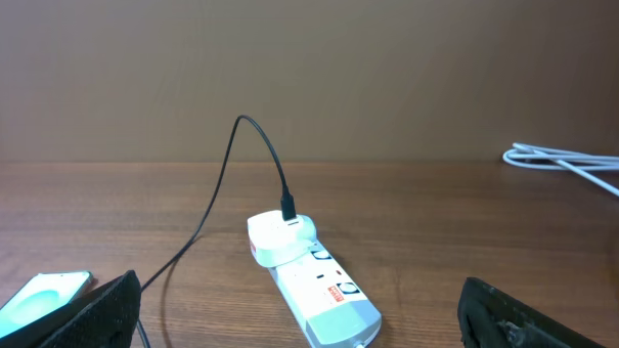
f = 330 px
Input: Work out how far the spot at pixel (138, 87) is from the spot at pixel (396, 274). [mm]
Output: The estimated distance from the spot at pixel (396, 274) to the spot at pixel (138, 87) is 553 mm.
Input: Estimate the distance between the camera and the spot at pixel (536, 130). [mm]
Output: The estimated depth of the spot at pixel (536, 130) from the camera is 603 mm.
Input: The spot at pixel (2, 214) or the spot at pixel (138, 87): which one is nearer the camera?
Output: Of the spot at pixel (2, 214) and the spot at pixel (138, 87), nearest the camera position is the spot at pixel (2, 214).
